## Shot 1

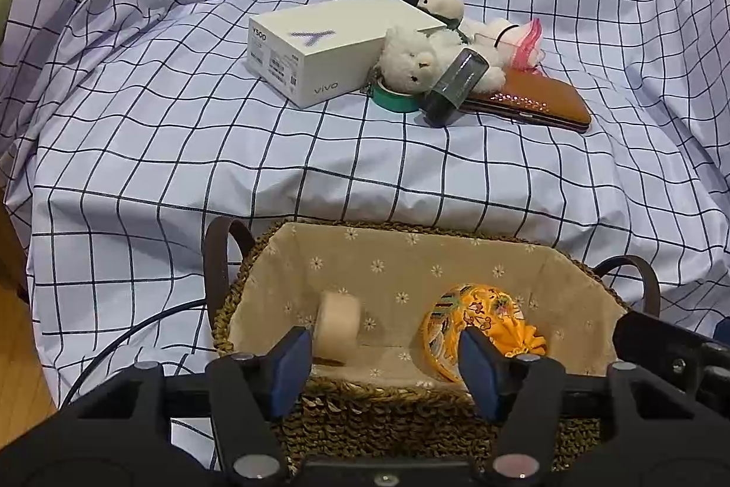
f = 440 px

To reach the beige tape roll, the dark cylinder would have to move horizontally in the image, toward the left.
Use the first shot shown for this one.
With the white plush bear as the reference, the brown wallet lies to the right in the picture.
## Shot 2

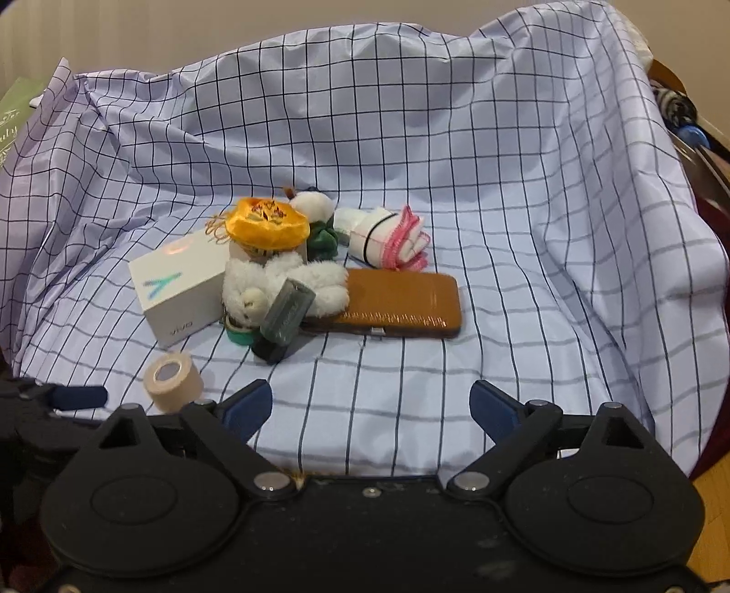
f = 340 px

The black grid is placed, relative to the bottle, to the right in this shot.
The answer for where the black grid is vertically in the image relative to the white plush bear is up.
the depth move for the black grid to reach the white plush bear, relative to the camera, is closer
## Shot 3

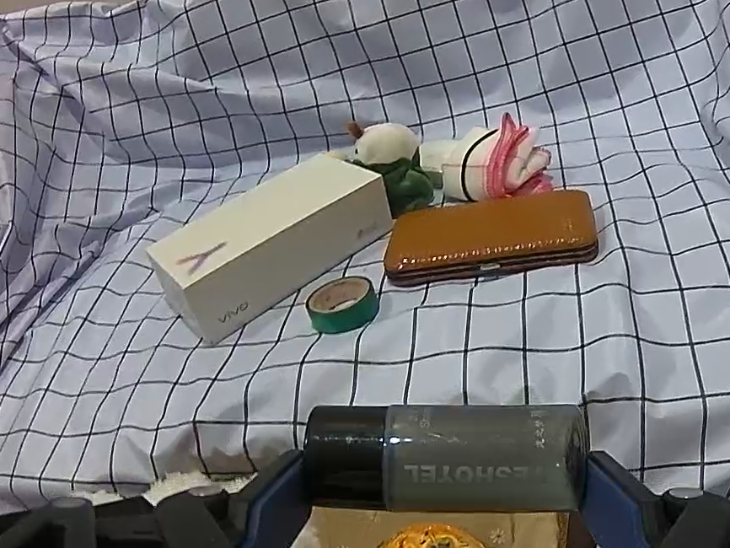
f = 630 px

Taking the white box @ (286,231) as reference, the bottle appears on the right side in the photo.
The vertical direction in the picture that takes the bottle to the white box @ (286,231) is up.
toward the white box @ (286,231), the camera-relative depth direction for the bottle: farther
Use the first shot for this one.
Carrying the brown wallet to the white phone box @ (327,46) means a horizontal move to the left in the frame.
